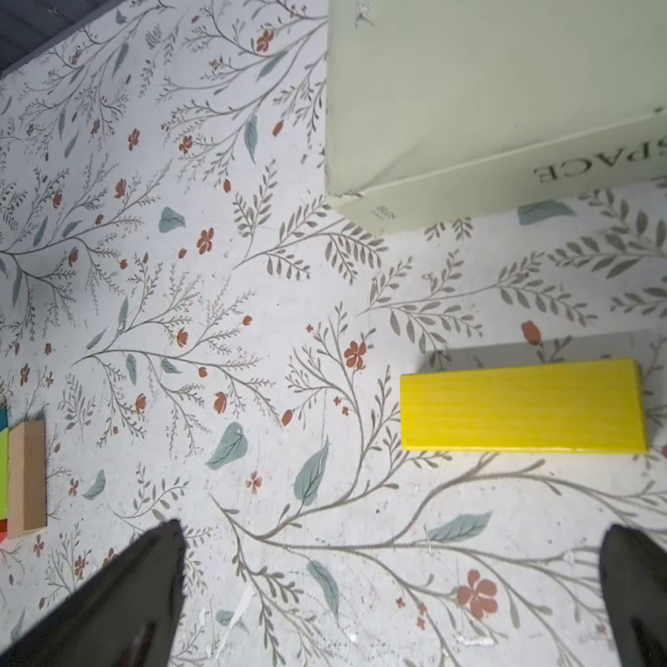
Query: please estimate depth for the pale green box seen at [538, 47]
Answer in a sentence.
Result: The camera's distance to the pale green box seen at [538, 47] comes out to 15.5 centimeters.
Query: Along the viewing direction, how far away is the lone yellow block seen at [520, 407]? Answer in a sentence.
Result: The lone yellow block seen at [520, 407] appears at a camera distance of 16.2 centimeters.
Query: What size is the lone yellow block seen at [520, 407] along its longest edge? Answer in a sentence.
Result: The actual length of the lone yellow block seen at [520, 407] is close to 8.8 centimeters.
